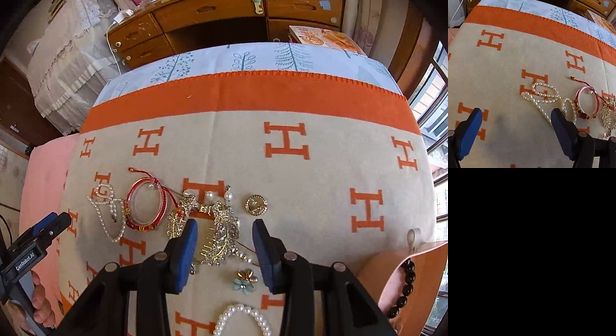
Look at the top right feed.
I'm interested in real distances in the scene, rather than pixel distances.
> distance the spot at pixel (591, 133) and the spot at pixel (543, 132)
Somewhere around 9.8 cm.
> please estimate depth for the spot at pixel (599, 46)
Around 28.4 cm.
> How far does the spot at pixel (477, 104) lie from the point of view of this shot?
Depth: 15.4 cm.
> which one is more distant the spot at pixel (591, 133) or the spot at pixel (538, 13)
Farther: the spot at pixel (538, 13)
